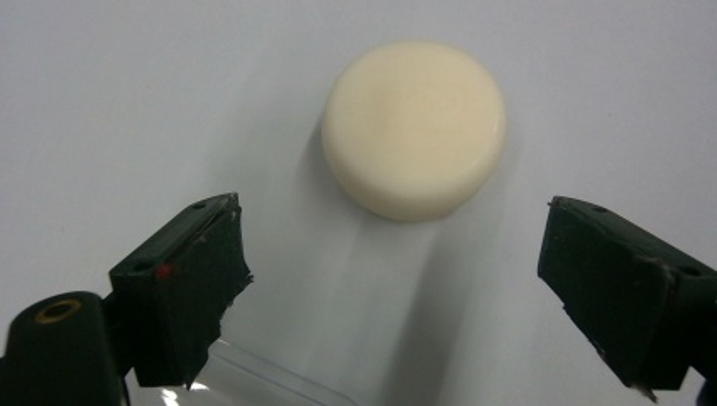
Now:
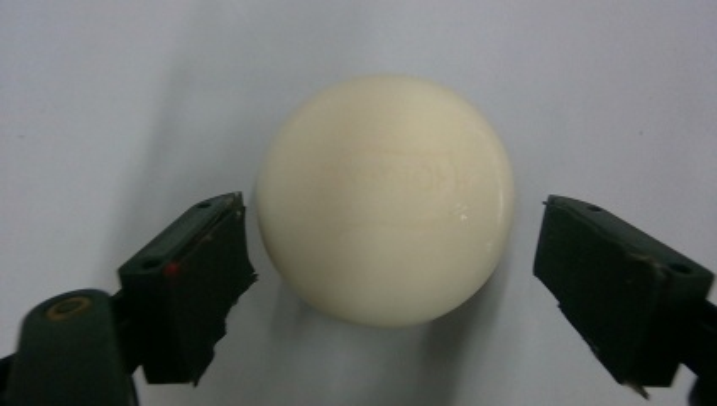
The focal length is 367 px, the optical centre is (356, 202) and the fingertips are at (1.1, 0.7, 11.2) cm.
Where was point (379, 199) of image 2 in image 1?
[410, 112]
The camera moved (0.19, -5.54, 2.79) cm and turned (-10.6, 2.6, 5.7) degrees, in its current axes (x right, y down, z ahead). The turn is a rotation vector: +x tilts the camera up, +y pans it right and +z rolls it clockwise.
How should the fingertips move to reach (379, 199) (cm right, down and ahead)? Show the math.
Match in image 1: (410, 112)
Lens distortion: small
Without the rotation = (410, 112) rotated by (10.6, -2.6, -5.7) degrees = (383, 32)
Parallax in y = 32 − 199 = -167 px
Pixels from centre = 32 − 202 = -170 px
Depth = (focal length × move down − pixels from centre × move ahead) / parallax = (367 × (-5.54) − (-170) × 2.79) / (-167) = (-2033.18 − (-474.3)) / (-167) = -1558.88 / (-167) = 9.3 cm
Right of the camera = (x − centre x) × depth / focal length = (379 − 356) × 9.3 / 367 = 0.6 cm
Down from the camera = (y − centre y) × depth / focal length = (199 − 202) × 9.3 / 367 = -0.1 cm
Offset = (right, down, depth) − fingertips = (0.6, -0.1, 9.3) − (1.1, 0.7, 11.2) = (-0.5, -0.8, -1.9) cm
Between the fingers? maybe
